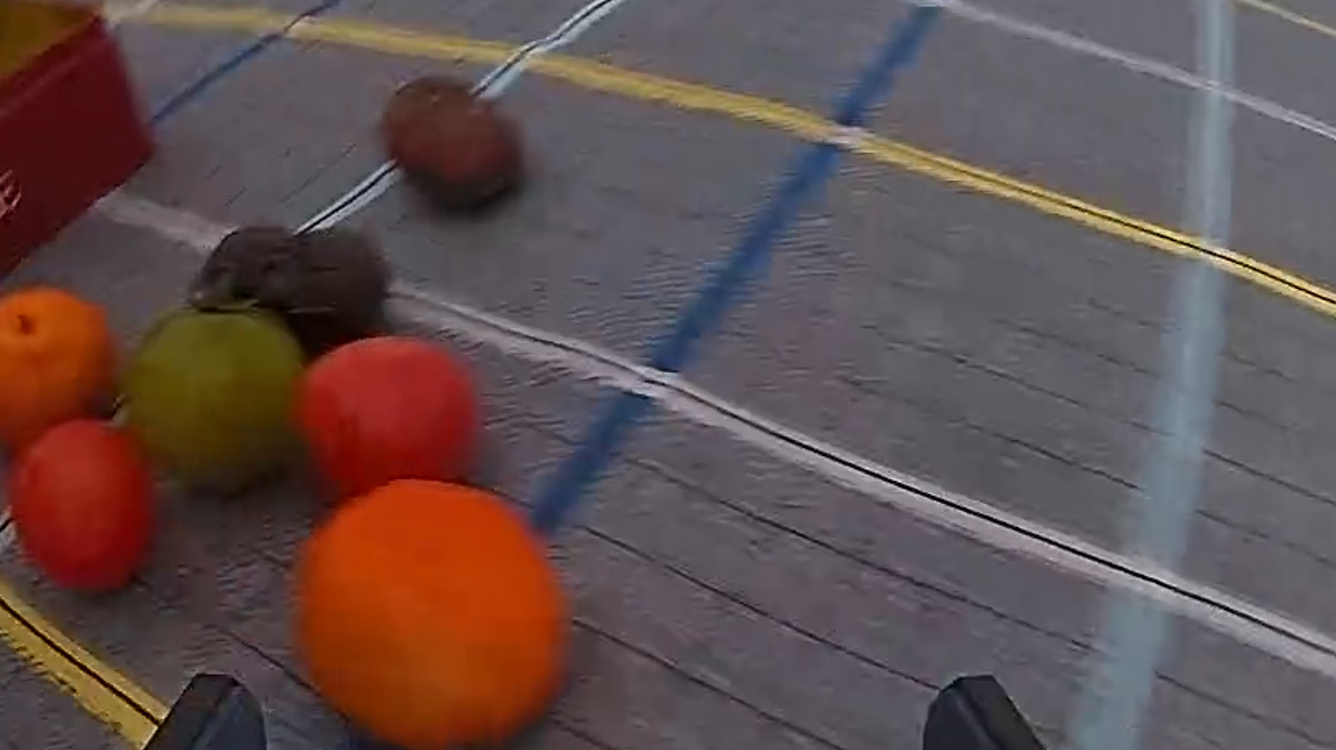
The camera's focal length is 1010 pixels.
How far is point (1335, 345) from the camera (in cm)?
19.7
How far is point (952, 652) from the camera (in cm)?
15.7
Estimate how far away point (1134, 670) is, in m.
0.150
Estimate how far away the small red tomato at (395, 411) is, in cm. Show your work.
Actual span ≈ 3.2 cm
Edge pixels: (299, 427), (475, 398)
Apparent span = √((475 - 299)² + (427 - 398)²) = 178 px
Depth = focal length × actual span / apparent span = 1010 × 3.2 / 178 = 18.2 cm
